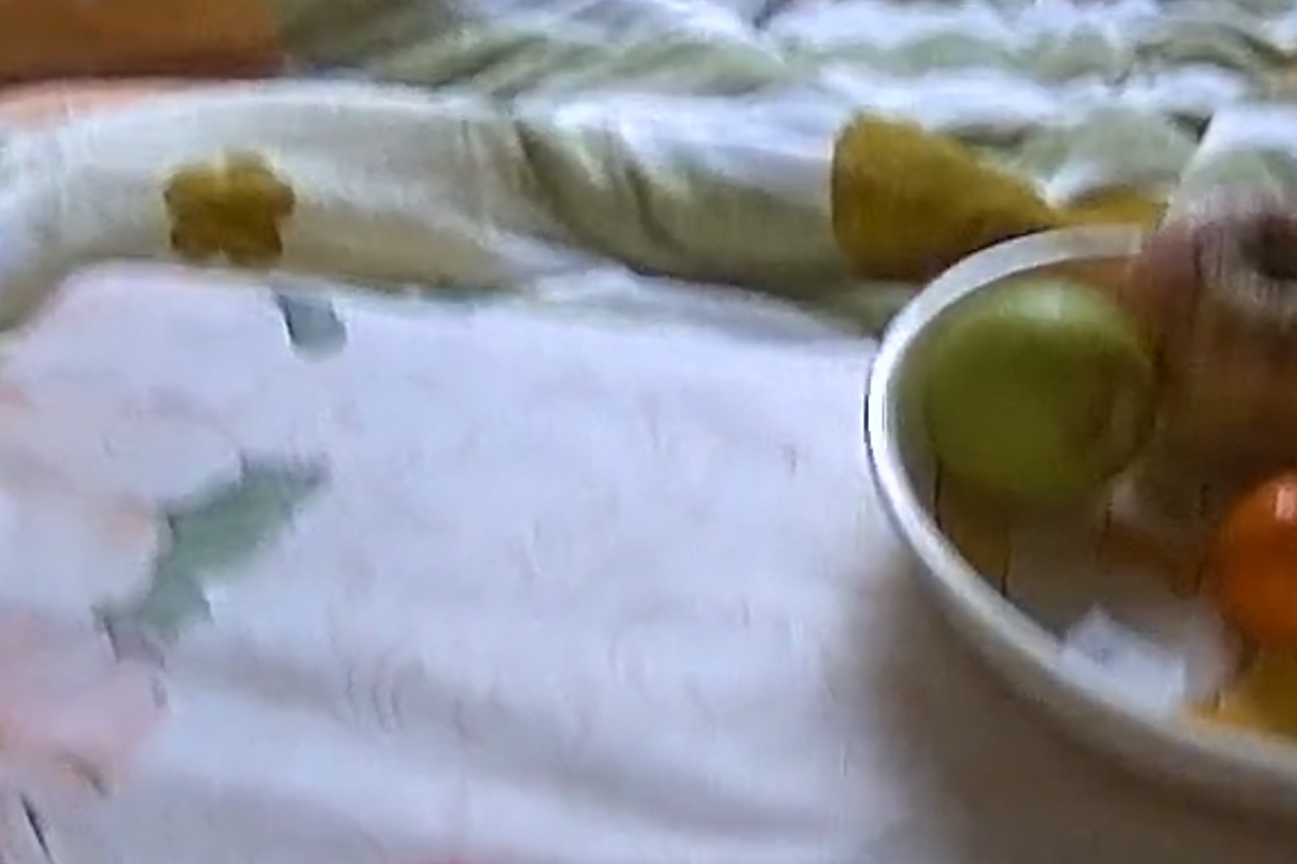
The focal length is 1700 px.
object width the green apple at (1037, 377): 2 inches
closer to viewer the floral blanket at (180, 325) vs the green apple at (1037, 377): the green apple
